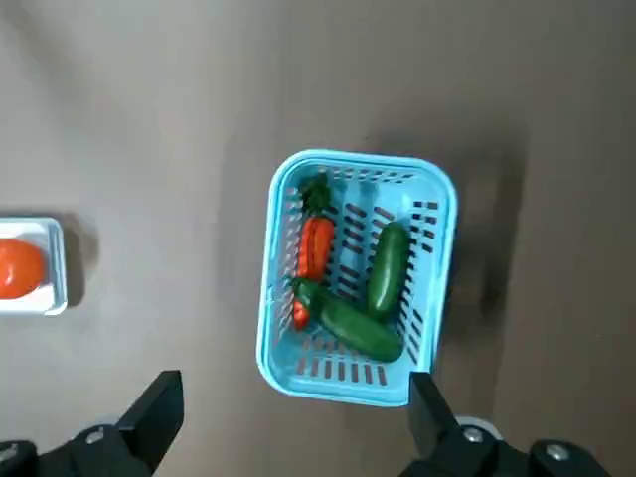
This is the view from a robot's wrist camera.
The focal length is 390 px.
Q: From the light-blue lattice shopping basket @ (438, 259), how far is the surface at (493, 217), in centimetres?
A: 18.7 cm
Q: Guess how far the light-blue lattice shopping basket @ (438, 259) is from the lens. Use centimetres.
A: 42.0 cm
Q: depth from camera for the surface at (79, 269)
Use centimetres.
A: 59.5 cm
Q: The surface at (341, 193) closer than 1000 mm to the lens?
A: Yes
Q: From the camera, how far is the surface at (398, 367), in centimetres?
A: 48.5 cm
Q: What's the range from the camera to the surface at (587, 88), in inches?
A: 20.7 in
